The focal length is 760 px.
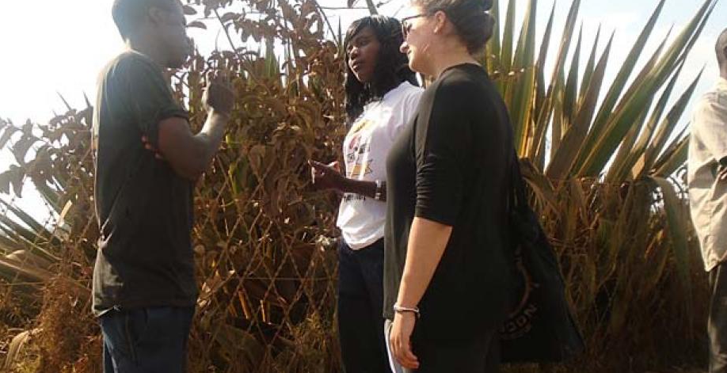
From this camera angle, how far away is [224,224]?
290 cm

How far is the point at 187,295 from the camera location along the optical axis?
6.55ft

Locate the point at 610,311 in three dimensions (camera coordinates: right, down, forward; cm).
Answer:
(122, 62, 380)

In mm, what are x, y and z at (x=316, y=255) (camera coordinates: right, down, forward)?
(-176, 256, 2821)

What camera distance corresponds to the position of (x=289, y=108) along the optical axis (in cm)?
276

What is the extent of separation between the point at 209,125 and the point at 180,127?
0.50 ft

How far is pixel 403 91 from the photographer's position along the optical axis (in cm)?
259

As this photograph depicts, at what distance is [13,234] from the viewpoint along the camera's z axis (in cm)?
361

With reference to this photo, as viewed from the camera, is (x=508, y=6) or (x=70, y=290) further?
(x=508, y=6)

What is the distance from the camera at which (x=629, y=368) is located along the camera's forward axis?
398 centimetres

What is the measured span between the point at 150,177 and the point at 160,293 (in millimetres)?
301

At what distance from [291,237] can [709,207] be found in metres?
1.54

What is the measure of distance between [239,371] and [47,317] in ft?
2.29

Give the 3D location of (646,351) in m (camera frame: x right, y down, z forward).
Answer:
(1.48, 0.86, 4.01)

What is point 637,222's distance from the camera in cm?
386

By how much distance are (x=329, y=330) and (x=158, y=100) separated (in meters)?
1.28

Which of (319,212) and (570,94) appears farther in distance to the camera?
(570,94)

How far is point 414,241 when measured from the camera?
1704 millimetres

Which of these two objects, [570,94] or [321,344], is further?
[570,94]

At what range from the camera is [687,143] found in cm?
412

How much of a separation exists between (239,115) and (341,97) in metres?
0.41
